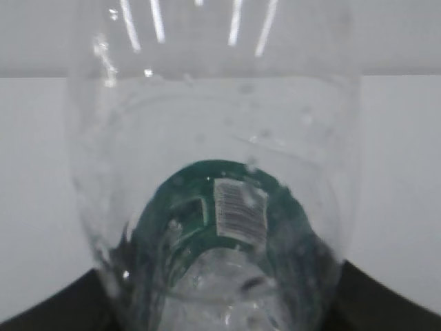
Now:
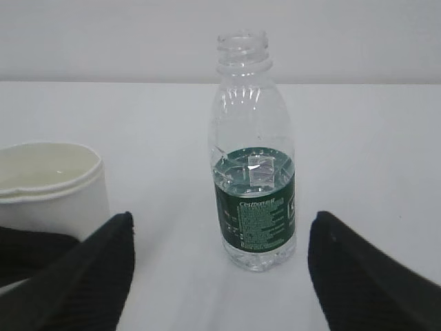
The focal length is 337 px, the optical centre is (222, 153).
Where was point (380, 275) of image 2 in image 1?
on the gripper
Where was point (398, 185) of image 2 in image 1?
out of view
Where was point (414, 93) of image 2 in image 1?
[419, 88]
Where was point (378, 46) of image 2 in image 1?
[366, 23]
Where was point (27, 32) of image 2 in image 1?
out of view
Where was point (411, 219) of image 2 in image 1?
out of view
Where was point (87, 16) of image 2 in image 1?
out of view
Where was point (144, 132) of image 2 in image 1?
[14, 161]
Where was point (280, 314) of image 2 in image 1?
out of view
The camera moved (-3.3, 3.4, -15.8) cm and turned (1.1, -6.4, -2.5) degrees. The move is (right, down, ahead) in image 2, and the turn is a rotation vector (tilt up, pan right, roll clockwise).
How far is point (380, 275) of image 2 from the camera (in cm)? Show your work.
Same point in image 1: it moves with the camera, so can't triangulate
Depth by eye ≈ 7.7 cm
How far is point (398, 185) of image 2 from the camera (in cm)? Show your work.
Same point in image 1: out of view, so can't triangulate
Depth by eye ≈ 32.5 cm
